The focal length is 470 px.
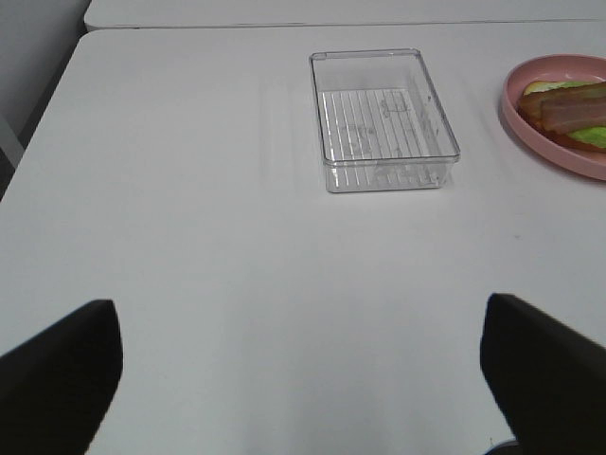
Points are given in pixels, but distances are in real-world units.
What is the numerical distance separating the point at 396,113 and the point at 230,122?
199 mm

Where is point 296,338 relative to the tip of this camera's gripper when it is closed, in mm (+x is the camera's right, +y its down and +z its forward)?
(-4, 75, 256)

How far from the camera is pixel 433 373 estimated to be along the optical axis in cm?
36.0

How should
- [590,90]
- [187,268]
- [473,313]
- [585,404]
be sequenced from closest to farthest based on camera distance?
[585,404]
[473,313]
[187,268]
[590,90]

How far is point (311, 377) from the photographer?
35.6cm

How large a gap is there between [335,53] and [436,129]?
155 millimetres

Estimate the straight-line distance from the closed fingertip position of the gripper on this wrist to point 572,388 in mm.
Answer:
60

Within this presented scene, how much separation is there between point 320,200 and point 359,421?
212mm

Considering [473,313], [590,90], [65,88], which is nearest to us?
[473,313]

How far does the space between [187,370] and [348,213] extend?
20.6cm

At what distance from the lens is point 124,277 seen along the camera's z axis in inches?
16.27

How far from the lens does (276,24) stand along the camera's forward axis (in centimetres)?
69.8

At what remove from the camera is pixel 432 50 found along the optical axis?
65.5 centimetres

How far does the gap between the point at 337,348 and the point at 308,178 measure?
0.188 metres

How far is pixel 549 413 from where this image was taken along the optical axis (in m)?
0.094

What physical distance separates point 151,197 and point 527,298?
14.32 inches

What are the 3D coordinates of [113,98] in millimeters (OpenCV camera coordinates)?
(-232, -134, 581)

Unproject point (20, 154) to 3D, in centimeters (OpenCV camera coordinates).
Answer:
(-35.6, -6.5, 59.7)

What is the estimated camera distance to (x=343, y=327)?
0.383 metres

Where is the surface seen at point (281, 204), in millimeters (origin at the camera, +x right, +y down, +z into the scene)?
(-20, -2, 471)

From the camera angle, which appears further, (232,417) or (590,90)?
(590,90)

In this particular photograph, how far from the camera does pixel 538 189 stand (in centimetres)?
48.7

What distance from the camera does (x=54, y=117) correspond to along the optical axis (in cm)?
55.6

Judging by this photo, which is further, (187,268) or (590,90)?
(590,90)

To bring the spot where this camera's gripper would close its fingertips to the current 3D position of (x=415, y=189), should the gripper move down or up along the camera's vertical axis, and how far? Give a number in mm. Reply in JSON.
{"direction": "up", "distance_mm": 50}

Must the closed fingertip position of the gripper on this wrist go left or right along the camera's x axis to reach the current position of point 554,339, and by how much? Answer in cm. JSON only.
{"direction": "right", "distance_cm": 5.0}
